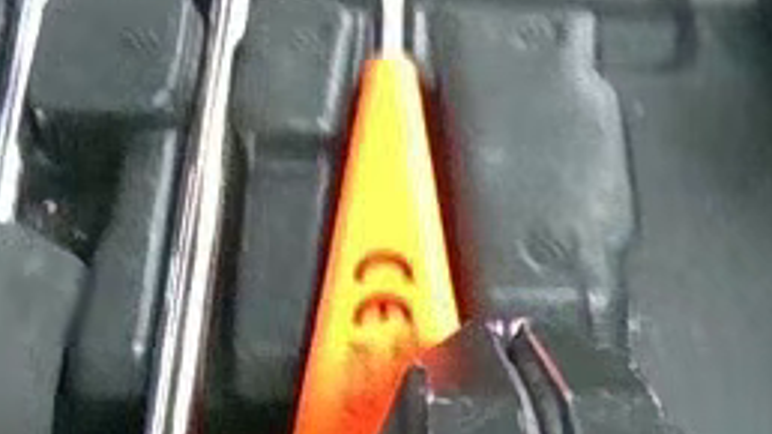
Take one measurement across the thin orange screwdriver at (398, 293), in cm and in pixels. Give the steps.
Actual size ≈ 1.3 cm
Edges: (321, 279), (456, 304)
Size in the image = √((456 − 321)² + (304 − 279)²) = 137 px
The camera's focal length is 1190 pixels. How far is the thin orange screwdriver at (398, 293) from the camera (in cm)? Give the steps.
Distance from the camera = focal length × actual size ÷ size in the image = 1190 × 1.3 ÷ 137 = 11.3 cm
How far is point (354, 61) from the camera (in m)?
0.129
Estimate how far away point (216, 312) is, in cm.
11.7
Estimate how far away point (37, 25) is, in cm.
13.0
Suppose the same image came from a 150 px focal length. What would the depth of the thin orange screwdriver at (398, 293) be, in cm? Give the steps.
Distance from the camera = focal length × actual size ÷ size in the image = 150 × 1.3 ÷ 137 = 1.4 cm
